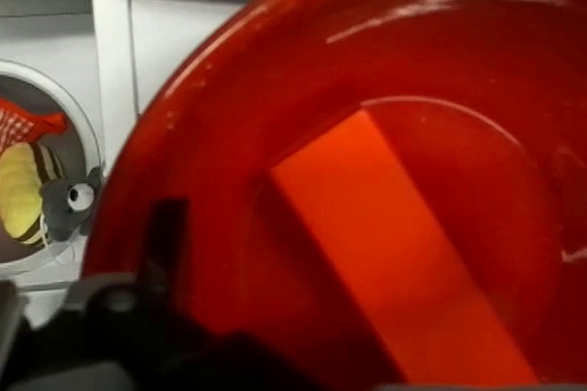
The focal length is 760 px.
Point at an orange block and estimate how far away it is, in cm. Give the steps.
Location: (344, 182)
Edges: (358, 305), (451, 244)
Span in the image = √((451 - 358)² + (305 - 244)²) = 111 px
Actual span ≈ 2.8 cm
Depth = focal length × actual span / span in the image = 760 × 2.8 / 111 = 19.2 cm
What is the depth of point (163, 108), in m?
0.147
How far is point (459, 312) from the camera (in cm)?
19.0
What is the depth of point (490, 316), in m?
0.191
